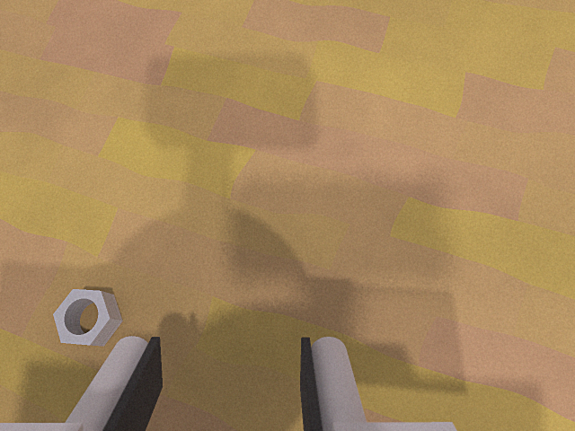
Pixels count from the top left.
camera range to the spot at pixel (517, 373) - 4.9 inches
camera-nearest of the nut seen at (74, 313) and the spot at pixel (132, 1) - The nut seen at (74, 313)
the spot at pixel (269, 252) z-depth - 5.7 inches
